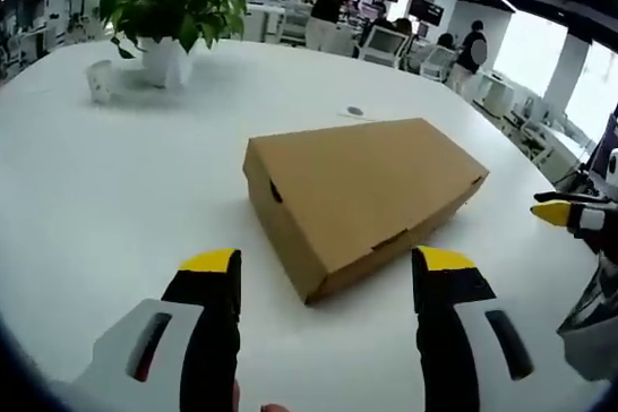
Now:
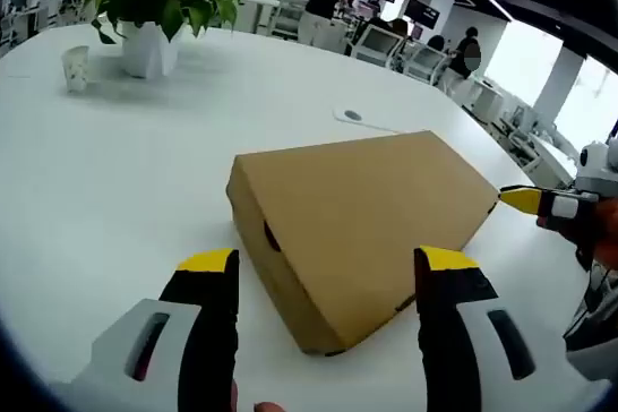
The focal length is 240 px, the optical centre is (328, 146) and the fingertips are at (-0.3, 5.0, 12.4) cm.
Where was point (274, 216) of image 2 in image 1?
[283, 185]
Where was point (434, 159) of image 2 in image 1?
[424, 141]
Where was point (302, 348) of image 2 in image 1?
[303, 297]
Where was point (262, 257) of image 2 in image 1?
[268, 215]
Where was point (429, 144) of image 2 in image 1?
[420, 129]
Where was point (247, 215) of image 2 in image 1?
[257, 182]
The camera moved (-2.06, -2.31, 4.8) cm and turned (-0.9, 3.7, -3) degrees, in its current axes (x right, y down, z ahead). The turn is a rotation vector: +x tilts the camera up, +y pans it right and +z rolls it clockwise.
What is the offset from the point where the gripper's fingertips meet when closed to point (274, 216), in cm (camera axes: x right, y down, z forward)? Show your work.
Match in image 1: (283, 185)
Lens distortion: too large to triangulate
Depth by eye: about 14.7 cm
Right of the camera: about -3.5 cm
Down from the camera: about 4.5 cm
From the fingertips = (right, down, depth) - fingertips = (-3.5, 4.5, 14.7) - (-0.3, 5.0, 12.4) = (-3.2, -0.5, 2.3) cm
Would the fingertips close on that exact spot? no
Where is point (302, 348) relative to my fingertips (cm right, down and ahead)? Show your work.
Match in image 1: (303, 297)
Lens distortion: too large to triangulate
Depth by eye: about 13.6 cm
Right of the camera: about -2.0 cm
Down from the camera: about 15.6 cm
From the fingertips = (right, down, depth) - fingertips = (-2.0, 15.6, 13.6) - (-0.3, 5.0, 12.4) = (-1.7, 10.6, 1.2) cm
Would the fingertips close on that exact spot? no
